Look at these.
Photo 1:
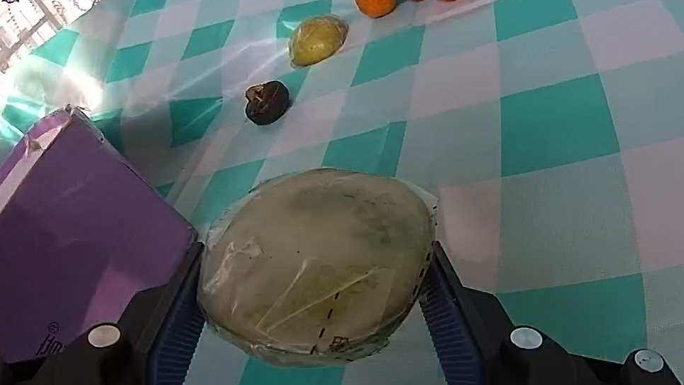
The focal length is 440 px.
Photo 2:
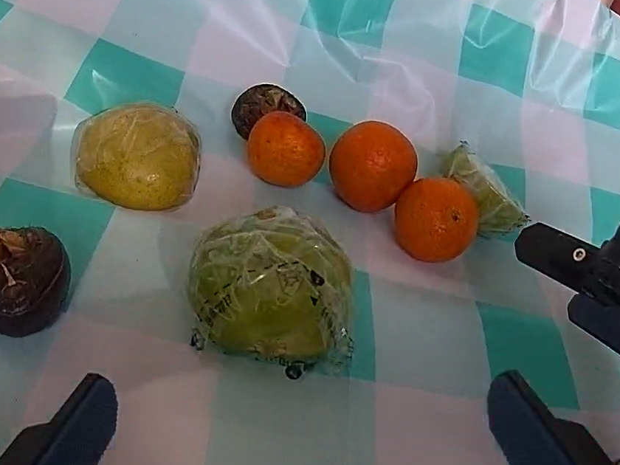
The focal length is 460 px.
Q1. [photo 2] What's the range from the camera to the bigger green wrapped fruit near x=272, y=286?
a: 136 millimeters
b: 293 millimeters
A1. a

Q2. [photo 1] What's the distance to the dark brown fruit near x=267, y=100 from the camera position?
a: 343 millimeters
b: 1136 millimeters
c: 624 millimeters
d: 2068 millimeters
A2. a

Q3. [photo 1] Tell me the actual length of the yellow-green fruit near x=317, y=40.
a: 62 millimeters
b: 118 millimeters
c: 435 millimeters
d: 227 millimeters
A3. a

